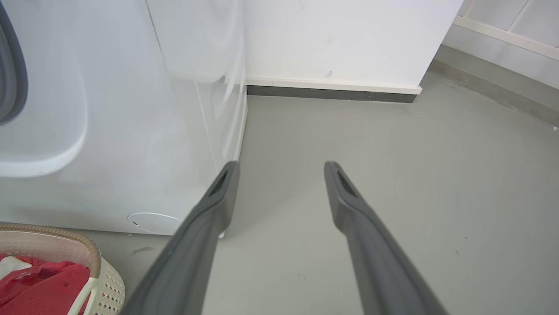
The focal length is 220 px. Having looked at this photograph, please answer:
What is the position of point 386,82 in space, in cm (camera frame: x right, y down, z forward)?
(42.7, -27.9, 84.2)

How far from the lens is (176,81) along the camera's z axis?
0.673 ft

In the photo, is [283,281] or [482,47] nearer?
[283,281]

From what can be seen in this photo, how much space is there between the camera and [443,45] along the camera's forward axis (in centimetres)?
122.0

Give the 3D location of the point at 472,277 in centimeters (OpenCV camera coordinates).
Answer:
(43.8, 27.9, 46.0)

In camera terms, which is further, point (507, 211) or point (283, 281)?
point (507, 211)

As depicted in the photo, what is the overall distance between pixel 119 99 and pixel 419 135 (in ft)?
2.880

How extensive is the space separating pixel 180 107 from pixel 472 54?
63.33 inches

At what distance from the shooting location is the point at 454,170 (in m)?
0.672

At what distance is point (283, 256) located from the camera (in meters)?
0.476

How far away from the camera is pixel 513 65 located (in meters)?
1.070

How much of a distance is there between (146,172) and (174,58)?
0.546 ft

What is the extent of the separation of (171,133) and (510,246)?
0.802m

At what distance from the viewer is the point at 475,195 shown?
0.613 metres

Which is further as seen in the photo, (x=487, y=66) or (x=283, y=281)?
(x=487, y=66)

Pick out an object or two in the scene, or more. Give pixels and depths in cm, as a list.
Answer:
- washing machine [109,131]: 23.1 cm

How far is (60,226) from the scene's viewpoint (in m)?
0.442

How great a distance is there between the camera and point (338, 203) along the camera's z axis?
3.56 inches
